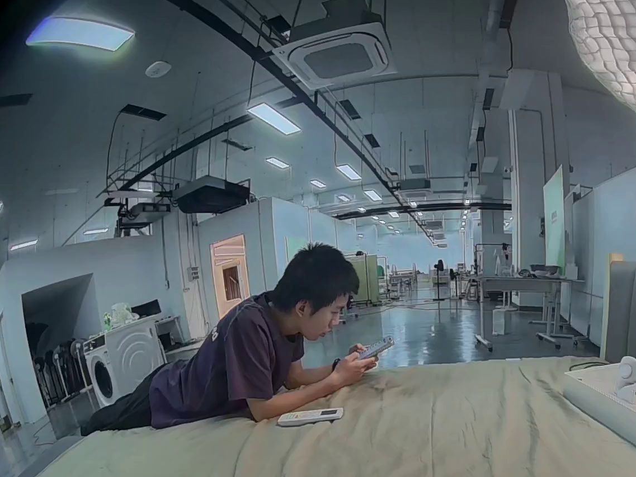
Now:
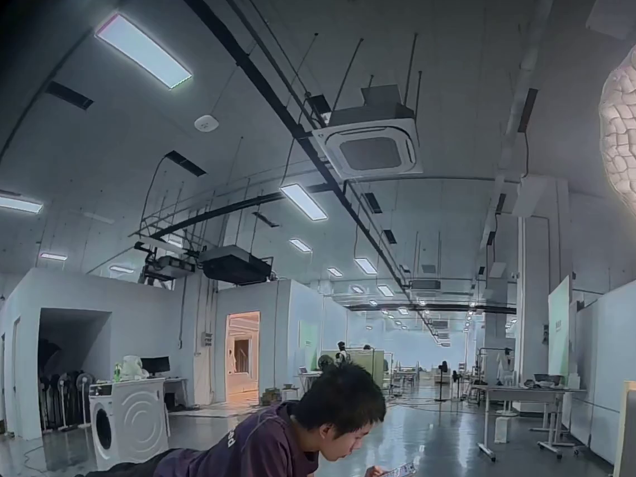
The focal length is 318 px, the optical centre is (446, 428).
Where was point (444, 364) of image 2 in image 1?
[440, 263]
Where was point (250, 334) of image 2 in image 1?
[238, 260]
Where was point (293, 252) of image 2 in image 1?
[271, 171]
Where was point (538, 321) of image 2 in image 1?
[534, 214]
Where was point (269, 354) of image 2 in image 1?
[259, 275]
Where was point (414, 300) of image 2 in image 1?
[404, 202]
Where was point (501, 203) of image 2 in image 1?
[488, 98]
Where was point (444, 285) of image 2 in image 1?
[435, 184]
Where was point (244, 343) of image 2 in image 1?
[233, 270]
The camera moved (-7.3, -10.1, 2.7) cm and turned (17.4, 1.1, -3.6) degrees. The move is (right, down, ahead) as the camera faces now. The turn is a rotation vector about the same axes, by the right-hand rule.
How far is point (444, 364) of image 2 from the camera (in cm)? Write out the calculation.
Same point in image 1: (440, 263)
Lens distortion: too large to triangulate
Depth by eye: about 659.6 cm
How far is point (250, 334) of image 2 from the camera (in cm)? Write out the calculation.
Same point in image 1: (238, 260)
Lens distortion: too large to triangulate
Depth by eye: about 643.4 cm
